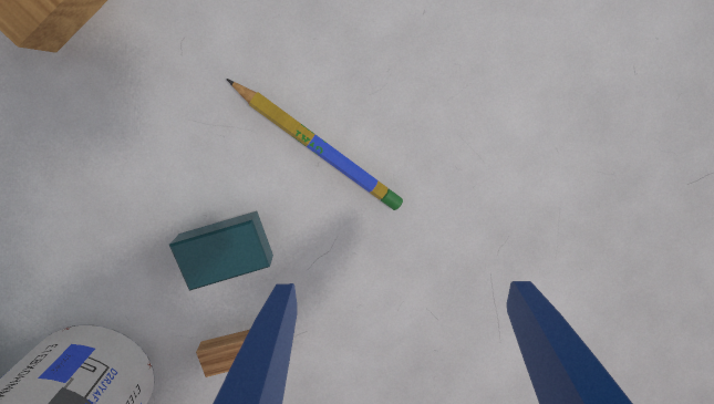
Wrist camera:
Find the depth of the pencil @ (318, 146). (in mm)

around 230 mm

What's the range from the camera to the block @ (221, 250)? (in mm)

around 228 mm

distance from camera to point (230, 202)? (in mm)

around 242 mm

Estimate the distance from the camera to point (211, 365). (in mm)

around 255 mm

Taking depth into account, what's the distance between the pencil @ (318, 146) and the block @ (221, 250)? (in mm)

around 79 mm

